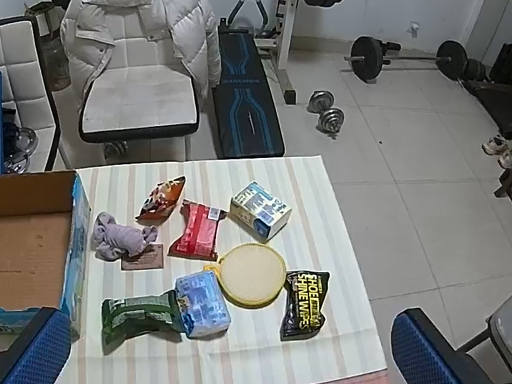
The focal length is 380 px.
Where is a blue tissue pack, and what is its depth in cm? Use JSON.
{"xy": [203, 305], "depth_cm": 54.9}
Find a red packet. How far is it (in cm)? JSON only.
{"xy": [198, 231], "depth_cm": 62.5}
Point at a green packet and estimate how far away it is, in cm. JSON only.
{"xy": [137, 314], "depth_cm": 51.9}
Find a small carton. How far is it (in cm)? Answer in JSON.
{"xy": [260, 211], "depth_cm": 63.7}
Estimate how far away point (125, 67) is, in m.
1.413
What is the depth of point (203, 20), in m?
1.307
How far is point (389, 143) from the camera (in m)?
1.855
